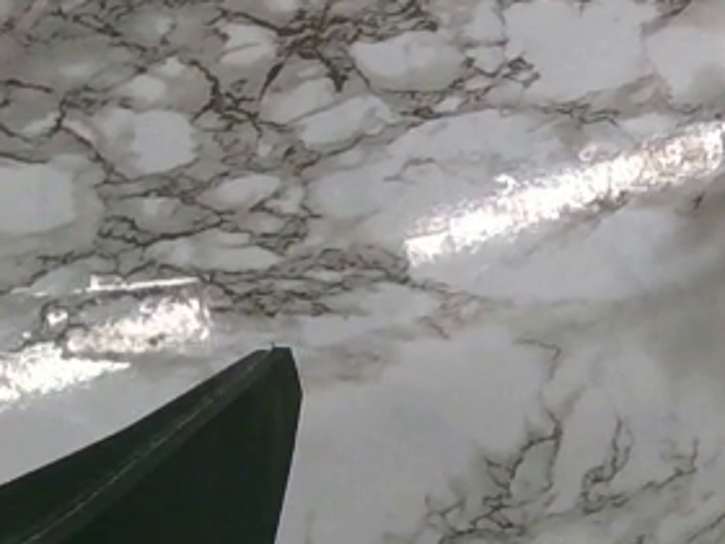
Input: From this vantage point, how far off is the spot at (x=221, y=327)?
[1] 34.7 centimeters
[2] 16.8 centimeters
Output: 1
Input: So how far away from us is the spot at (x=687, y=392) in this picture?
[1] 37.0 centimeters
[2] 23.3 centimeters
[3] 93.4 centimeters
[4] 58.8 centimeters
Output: 1
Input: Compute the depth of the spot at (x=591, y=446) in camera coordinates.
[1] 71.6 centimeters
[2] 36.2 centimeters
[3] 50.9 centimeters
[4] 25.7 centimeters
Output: 2
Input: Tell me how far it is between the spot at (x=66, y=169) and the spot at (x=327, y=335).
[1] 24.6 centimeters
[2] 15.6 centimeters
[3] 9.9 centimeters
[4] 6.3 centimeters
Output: 3
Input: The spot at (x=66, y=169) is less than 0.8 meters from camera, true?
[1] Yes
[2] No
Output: 1
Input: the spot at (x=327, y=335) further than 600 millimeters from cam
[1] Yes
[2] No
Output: 2
